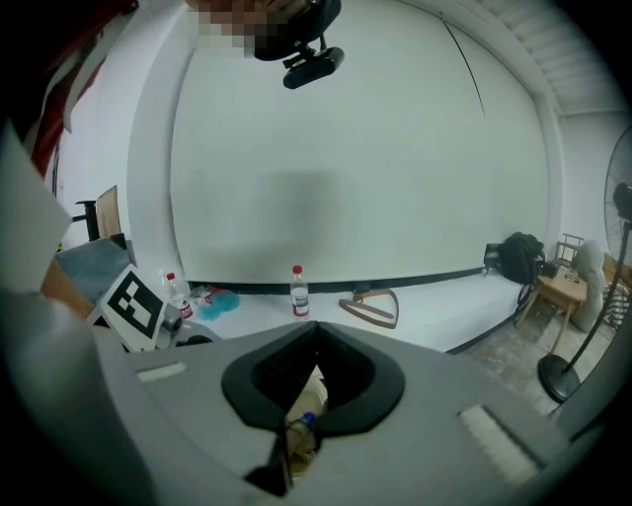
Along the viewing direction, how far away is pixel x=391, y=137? ~0.466 meters.
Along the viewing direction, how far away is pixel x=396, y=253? ~0.597 meters.
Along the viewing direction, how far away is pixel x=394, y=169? ~0.503 meters.
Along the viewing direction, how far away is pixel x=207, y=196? ~0.501 meters.
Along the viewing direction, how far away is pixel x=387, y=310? ~0.581 meters.
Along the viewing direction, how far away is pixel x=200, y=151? ~0.448 meters.
